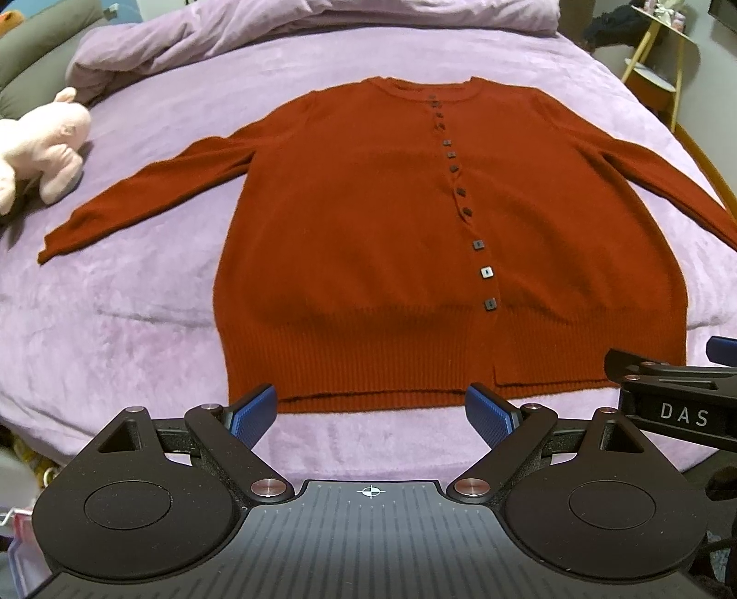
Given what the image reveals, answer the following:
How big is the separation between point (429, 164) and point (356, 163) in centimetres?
8.2

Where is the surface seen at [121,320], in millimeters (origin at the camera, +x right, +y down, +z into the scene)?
(-260, 16, 295)

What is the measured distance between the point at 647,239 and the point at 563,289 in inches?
5.88

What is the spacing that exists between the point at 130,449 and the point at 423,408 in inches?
8.08

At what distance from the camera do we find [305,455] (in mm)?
232

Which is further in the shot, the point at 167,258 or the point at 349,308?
the point at 167,258

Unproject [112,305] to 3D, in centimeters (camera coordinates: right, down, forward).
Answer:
(-28.1, 0.0, 30.0)

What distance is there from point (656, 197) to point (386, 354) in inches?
16.38

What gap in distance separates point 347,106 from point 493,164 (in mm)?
233

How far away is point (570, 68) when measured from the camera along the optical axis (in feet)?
1.790

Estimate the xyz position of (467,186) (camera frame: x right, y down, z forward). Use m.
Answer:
(0.101, -0.123, 0.333)

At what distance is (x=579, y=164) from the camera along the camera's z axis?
352mm

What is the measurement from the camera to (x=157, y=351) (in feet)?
0.914

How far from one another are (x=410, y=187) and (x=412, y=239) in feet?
0.235

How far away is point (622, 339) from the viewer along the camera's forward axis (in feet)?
0.810

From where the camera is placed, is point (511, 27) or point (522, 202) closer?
point (522, 202)

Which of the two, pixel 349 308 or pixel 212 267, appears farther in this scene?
pixel 212 267

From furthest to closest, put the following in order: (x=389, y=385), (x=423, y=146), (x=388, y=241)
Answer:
(x=423, y=146) → (x=388, y=241) → (x=389, y=385)

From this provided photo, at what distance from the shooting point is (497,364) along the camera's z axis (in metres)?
0.254

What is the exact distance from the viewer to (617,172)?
0.324m

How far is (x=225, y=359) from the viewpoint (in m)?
0.257

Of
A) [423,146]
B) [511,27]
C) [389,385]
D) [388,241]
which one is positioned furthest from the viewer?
[511,27]

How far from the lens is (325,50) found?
2.012 ft
